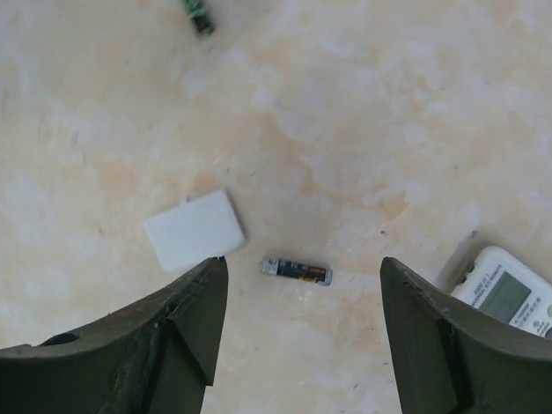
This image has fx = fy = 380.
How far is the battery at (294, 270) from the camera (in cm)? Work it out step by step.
True span: about 4.2 cm
Edge pixels: (262, 264), (332, 278)
Span in the image = sqrt((332 - 262)^2 + (278 - 264)^2) = 71 px
Distance from the camera = focal length * true span / span in the image = 380 * 4.2 / 71 = 22.5 cm
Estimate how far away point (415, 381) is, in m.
0.102
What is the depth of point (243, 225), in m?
0.223
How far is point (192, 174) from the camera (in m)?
0.216
